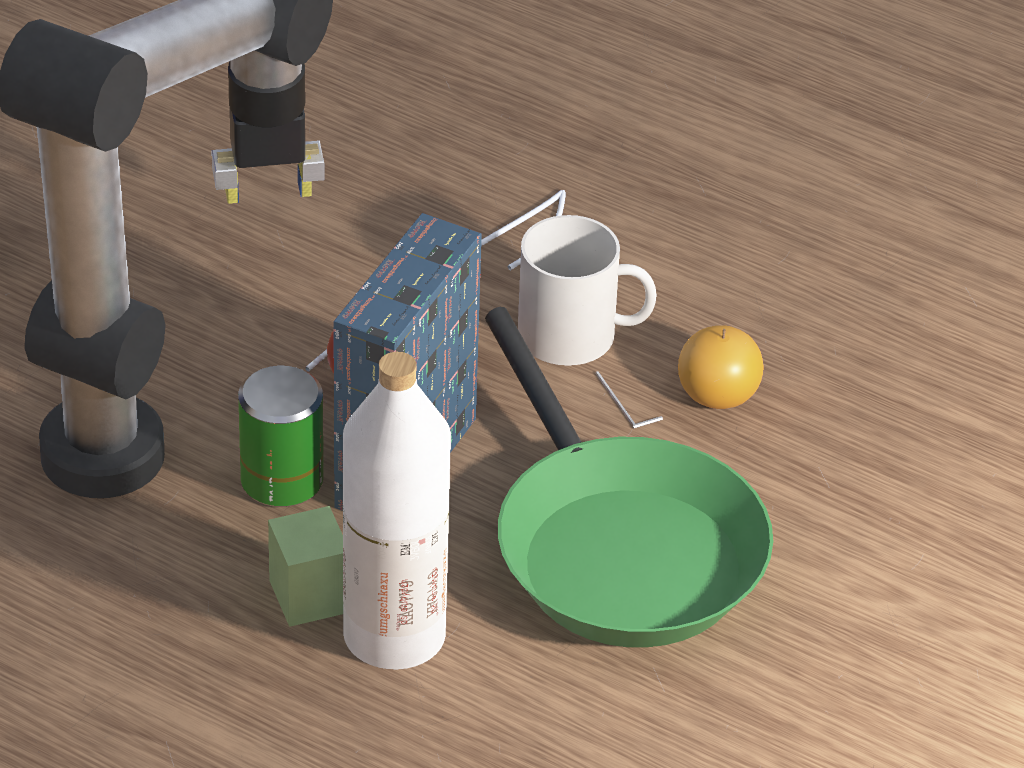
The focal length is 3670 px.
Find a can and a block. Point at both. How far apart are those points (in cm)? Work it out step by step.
Can: at (281, 436), depth: about 320.0 cm
Block: at (307, 565), depth: about 311.4 cm
Difference in the image plane: about 11.2 cm
Depth difference = 320.0 - 311.4 = 8.6 cm
Distance = sqrt(difference in the image plane^2 + depth difference^2) = sqrt(11.2^2 + 8.6^2) = 14.1 cm
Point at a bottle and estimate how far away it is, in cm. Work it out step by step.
Pixel: (395, 521)
Opposite edges: (343, 510), (448, 510)
Size in the image = 448 - 343 = 105 px
Physical size: about 8.7 cm
Depth = focal length * physical size / size in the image = 3670 * 8.7 / 105 = 304.1 cm
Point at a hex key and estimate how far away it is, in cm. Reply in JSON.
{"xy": [623, 409], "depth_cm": 336.6}
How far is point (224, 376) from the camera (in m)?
3.388
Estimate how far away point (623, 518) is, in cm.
326.0
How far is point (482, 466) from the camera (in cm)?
331.0
